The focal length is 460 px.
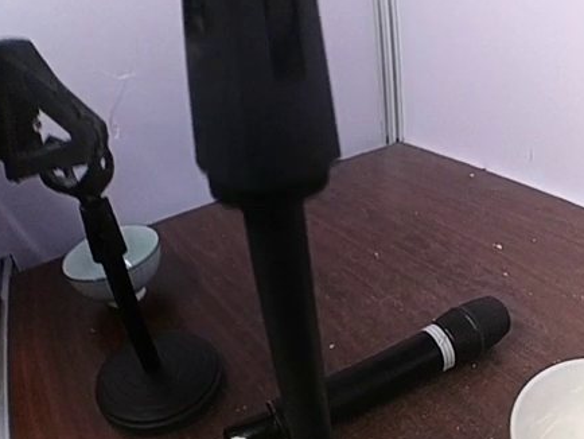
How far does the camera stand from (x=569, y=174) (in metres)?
0.568

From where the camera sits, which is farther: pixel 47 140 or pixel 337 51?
pixel 337 51

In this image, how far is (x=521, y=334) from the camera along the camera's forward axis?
0.353 meters

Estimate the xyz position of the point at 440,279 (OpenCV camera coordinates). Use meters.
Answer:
(0.151, 0.061, 0.445)

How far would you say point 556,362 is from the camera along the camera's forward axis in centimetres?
31.6

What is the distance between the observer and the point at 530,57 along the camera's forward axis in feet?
1.871

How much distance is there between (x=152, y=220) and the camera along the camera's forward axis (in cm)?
70.5

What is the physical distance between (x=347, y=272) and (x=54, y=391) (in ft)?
1.040

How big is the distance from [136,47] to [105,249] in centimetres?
43.5

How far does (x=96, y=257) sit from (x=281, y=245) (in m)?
0.248

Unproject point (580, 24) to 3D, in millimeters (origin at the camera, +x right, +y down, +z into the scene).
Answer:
(379, -261, 483)

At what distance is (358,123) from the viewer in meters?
0.849

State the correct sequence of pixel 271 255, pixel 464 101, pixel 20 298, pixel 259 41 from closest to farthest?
1. pixel 259 41
2. pixel 271 255
3. pixel 20 298
4. pixel 464 101

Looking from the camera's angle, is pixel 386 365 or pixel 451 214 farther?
pixel 451 214

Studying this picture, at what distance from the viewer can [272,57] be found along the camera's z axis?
62 mm

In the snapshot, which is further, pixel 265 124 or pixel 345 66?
pixel 345 66

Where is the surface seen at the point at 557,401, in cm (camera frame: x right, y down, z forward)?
(17.1, 11.8, 24.4)

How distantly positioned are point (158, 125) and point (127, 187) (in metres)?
0.105

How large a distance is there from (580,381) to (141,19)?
2.202 ft

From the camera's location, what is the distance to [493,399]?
299 mm

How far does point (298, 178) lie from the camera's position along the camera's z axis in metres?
0.070

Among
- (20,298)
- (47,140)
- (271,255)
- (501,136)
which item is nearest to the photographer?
(271,255)

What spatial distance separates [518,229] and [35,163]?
511 mm
